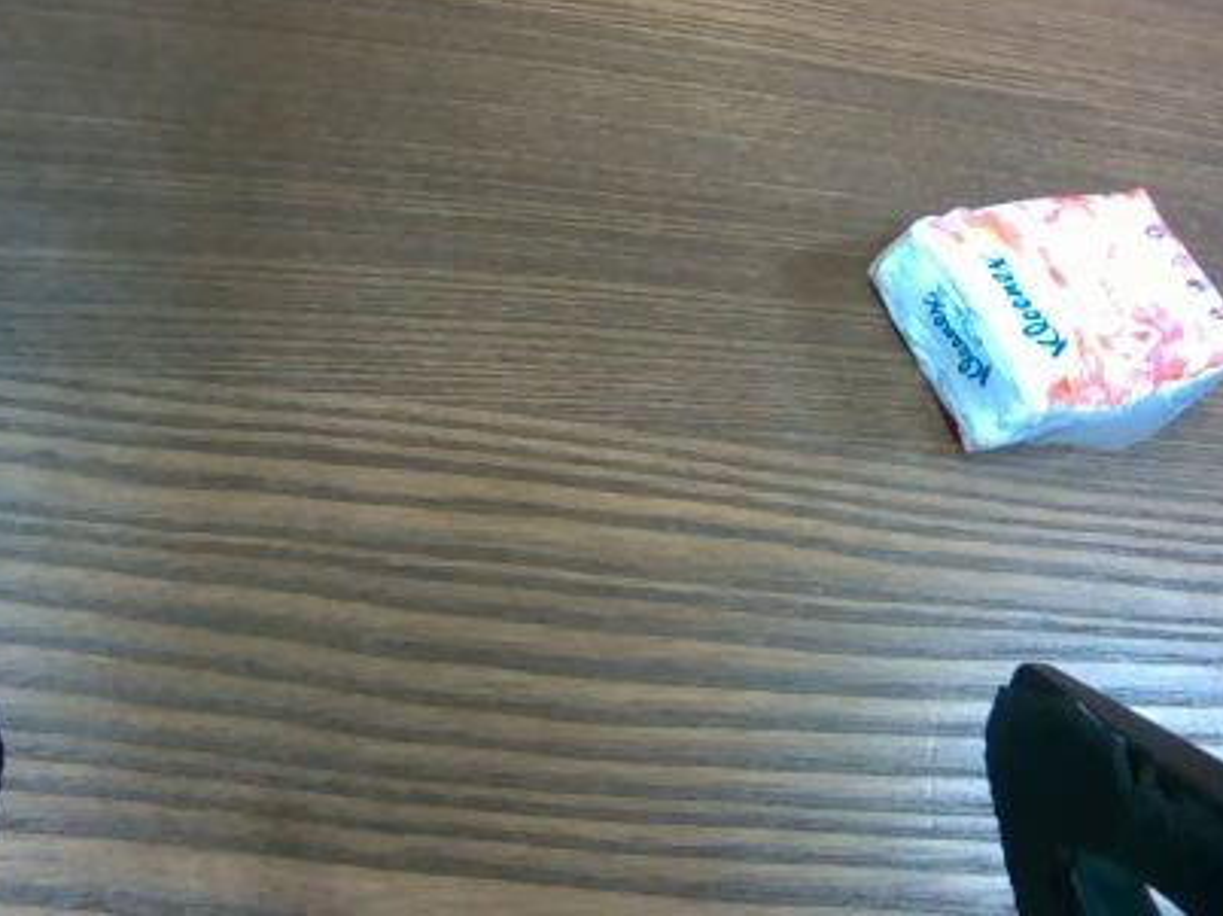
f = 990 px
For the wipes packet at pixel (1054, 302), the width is 0.070 m.
